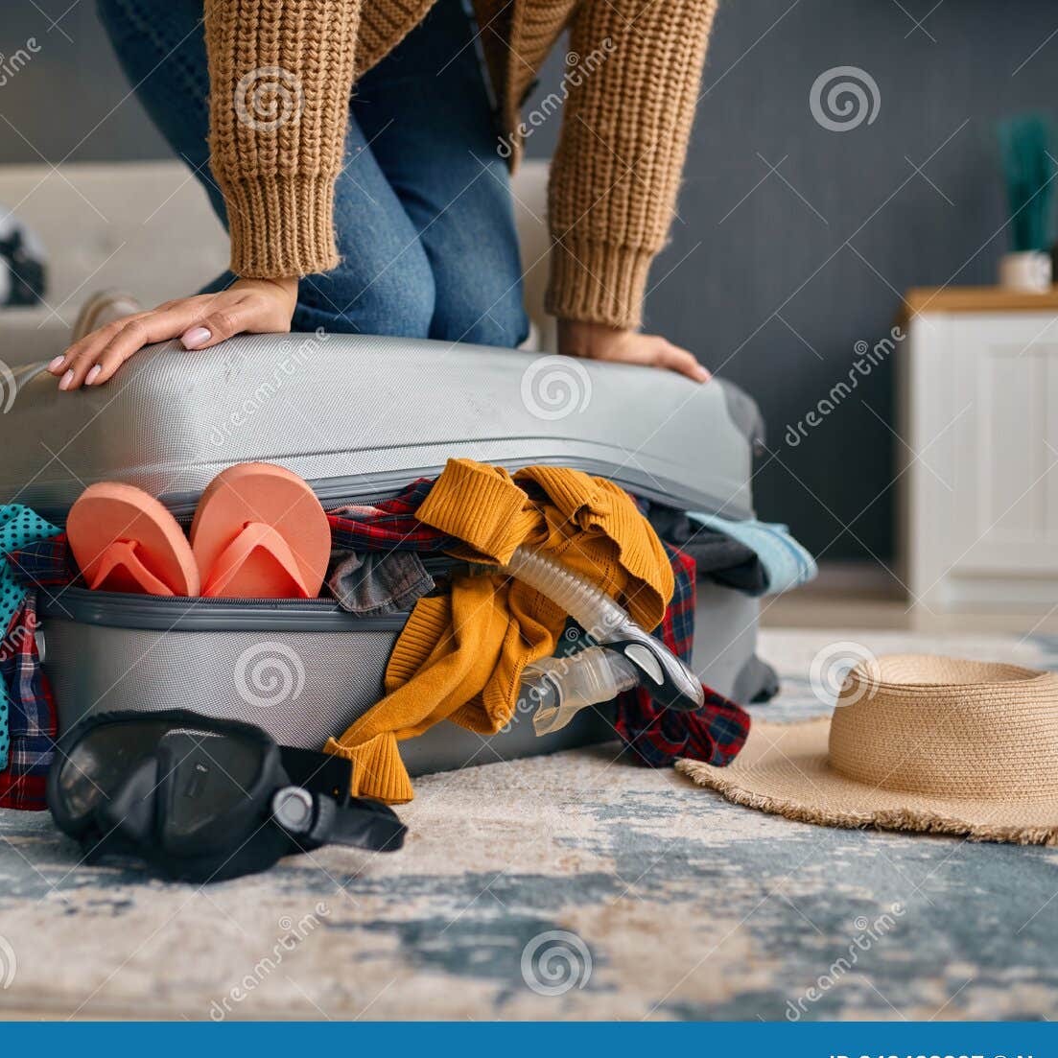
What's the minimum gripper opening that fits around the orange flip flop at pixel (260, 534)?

Roughly 11.0 cm.

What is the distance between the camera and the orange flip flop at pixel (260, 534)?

Roughly 116.9 cm.

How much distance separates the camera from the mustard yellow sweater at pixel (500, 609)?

Roughly 125.4 cm.

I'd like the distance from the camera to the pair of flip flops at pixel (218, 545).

Roughly 117.9 cm.

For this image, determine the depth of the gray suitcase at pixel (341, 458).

Roughly 124.1 cm.

